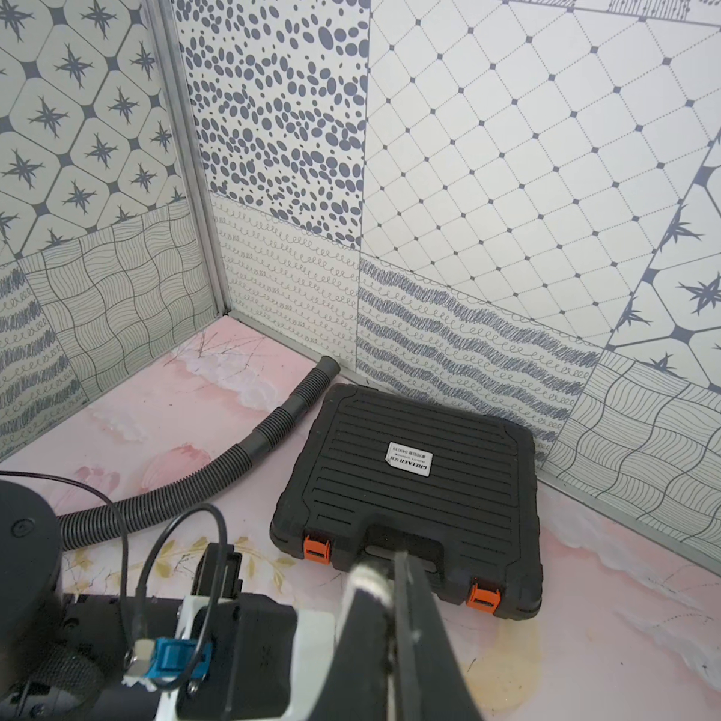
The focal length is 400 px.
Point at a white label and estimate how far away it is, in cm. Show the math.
Location: (402, 456)
Edge pixels: (387, 453), (431, 465)
Size in the image = sqrt((431 - 387)^2 + (465 - 453)^2) = 46 px
Actual size ≈ 7.0 cm
Depth = focal length * actual size / size in the image = 400 * 7.0 / 46 = 60.9 cm
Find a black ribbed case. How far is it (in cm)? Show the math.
Location: (459, 517)
Edge pixels: (298, 458), (538, 528)
Size in the image = sqrt((538 - 298)^2 + (528 - 458)^2) = 250 px
Actual size ≈ 36.0 cm
Depth = focal length * actual size / size in the image = 400 * 36.0 / 250 = 57.6 cm
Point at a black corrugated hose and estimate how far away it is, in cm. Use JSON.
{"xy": [86, 527], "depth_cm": 55.0}
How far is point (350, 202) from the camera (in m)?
0.67
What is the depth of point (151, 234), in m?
0.80
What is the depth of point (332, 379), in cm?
80.9
